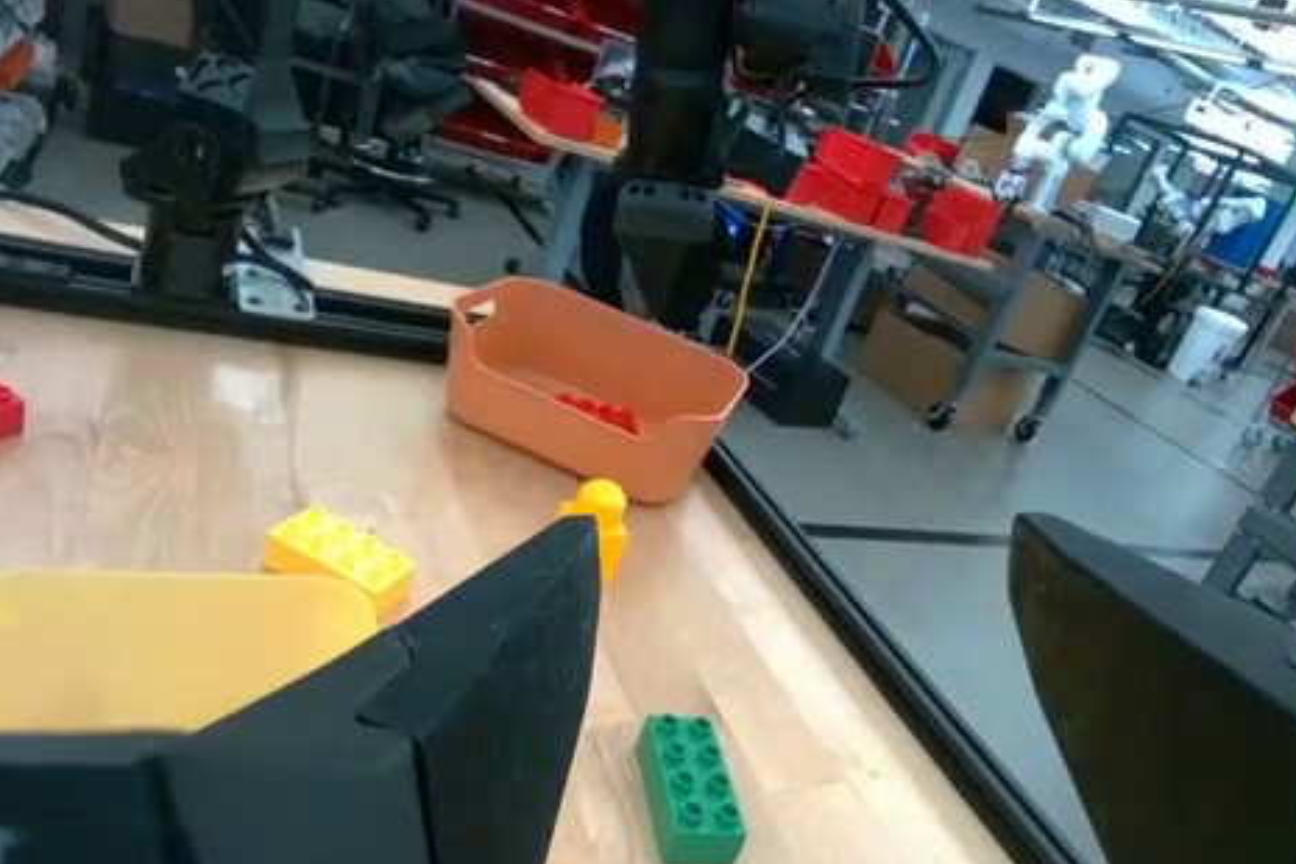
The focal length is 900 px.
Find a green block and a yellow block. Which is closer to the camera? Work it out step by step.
Green block: pixel (695, 812), depth ≈ 35.8 cm
Yellow block: pixel (316, 544), depth ≈ 41.6 cm
Comparison: 35.8 < 41.6
Closer to the camera: green block
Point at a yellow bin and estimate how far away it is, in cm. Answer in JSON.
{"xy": [62, 650], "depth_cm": 29.9}
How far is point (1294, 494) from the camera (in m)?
2.319
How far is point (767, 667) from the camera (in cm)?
49.4
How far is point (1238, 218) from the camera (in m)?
5.037
